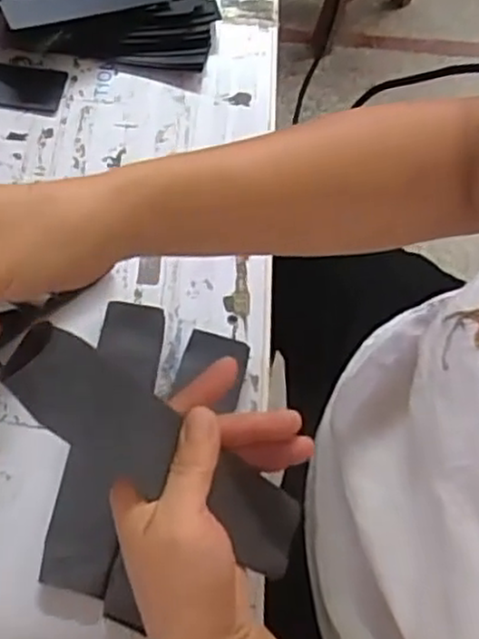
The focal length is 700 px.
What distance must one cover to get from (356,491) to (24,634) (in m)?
0.225

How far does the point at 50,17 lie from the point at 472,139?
0.375 meters

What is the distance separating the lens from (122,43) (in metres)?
0.602

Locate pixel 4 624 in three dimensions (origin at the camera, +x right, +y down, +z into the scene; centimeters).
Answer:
(-14.9, 18.6, 46.4)

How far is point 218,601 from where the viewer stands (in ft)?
1.150

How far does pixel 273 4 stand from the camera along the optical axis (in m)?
0.658

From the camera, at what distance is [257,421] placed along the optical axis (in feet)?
1.285

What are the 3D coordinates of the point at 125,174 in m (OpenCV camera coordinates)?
(-0.057, -0.072, 0.339)

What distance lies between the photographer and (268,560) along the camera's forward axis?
40.8cm

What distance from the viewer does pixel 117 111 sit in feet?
1.958

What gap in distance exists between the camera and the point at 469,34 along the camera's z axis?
171.8cm

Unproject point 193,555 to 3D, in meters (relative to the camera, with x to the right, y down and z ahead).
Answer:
(-0.024, 0.104, 0.346)

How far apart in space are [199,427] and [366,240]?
0.466 feet

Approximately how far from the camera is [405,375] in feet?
1.525

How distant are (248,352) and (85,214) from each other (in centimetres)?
22.7

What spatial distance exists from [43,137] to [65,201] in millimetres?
294

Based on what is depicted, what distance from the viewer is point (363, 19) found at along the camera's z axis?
1677 millimetres
